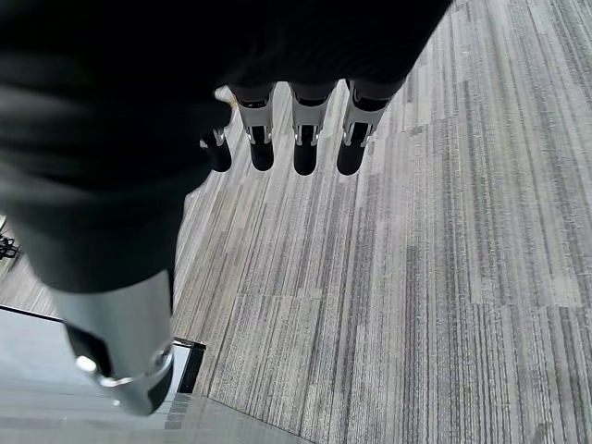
The spot at pixel <428, 261> sits 55 cm from the camera.
The spot at pixel <253, 224> sits 93 cm from the camera.
The spot at pixel <220, 282> sits 91 cm from the camera.
The spot at pixel <464, 265> sits 51 cm from the camera.
The spot at pixel <511, 140> sits 54 cm from the camera.
The spot at pixel <493, 318> sits 45 cm from the camera.
